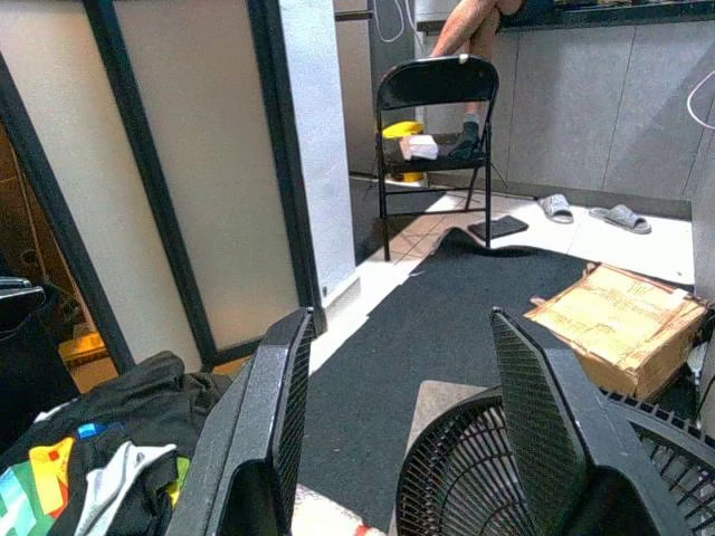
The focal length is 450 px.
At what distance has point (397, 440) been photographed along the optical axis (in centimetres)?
103.4

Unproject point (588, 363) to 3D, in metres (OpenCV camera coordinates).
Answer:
(0.474, 0.199, 0.927)

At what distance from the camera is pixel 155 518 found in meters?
0.345

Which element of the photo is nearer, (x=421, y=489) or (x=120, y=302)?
(x=421, y=489)

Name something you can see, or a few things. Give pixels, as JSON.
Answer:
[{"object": "folding chair", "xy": [437, 117]}]

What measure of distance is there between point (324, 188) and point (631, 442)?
1.200 m

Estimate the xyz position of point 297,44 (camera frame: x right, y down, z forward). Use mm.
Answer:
(-139, -516, 1041)

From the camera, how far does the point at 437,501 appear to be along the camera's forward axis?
0.429m

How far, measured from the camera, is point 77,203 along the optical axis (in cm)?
84.2

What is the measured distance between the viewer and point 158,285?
3.401ft

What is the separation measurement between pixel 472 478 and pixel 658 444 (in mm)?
157

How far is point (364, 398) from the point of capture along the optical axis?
115.0cm

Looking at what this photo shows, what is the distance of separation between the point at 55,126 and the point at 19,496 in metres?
0.671

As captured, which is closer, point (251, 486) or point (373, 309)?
point (251, 486)

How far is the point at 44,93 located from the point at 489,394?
0.869 metres

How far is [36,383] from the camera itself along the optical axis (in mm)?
536

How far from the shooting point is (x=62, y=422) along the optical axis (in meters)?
0.463

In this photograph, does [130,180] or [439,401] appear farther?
[439,401]
